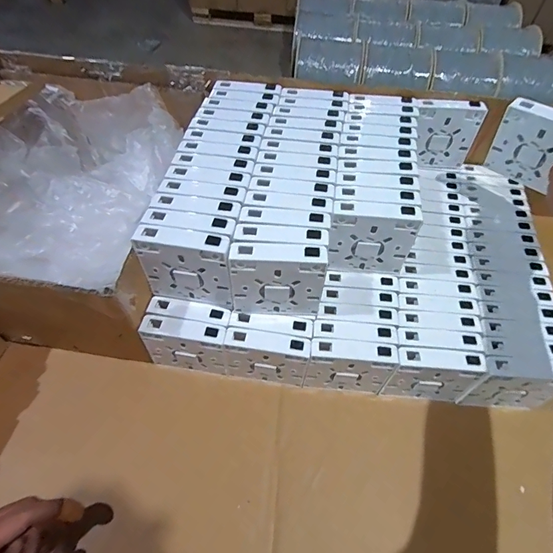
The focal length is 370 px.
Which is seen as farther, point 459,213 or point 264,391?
point 459,213

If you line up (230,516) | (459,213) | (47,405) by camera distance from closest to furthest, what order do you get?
1. (230,516)
2. (47,405)
3. (459,213)

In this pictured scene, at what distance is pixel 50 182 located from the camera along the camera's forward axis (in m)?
0.41

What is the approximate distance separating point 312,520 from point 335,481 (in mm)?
41

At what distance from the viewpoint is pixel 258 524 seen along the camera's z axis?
34.8 cm

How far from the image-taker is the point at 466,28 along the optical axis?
85.52 inches

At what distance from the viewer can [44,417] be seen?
1.295 feet

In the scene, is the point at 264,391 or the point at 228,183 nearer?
the point at 228,183

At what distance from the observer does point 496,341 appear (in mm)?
383

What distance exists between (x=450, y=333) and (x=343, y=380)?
0.12m

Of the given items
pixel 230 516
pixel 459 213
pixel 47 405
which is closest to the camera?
pixel 230 516

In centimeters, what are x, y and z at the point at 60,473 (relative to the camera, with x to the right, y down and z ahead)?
(-21.1, 19.2, 36.4)

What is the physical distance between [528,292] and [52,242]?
519mm

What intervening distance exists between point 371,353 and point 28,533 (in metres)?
0.35

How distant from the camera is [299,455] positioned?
15.28 inches

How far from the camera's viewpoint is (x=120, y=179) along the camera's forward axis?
1.616ft

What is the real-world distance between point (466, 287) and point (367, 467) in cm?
21.9

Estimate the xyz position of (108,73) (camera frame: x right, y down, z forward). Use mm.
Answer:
(-223, -269, 494)

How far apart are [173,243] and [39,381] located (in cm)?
24.4

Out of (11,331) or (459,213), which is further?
(459,213)

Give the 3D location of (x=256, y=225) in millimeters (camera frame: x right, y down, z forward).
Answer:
(-18, -47, 342)

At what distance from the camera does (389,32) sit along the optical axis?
7.195ft

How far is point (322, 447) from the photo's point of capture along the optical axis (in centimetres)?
39.1
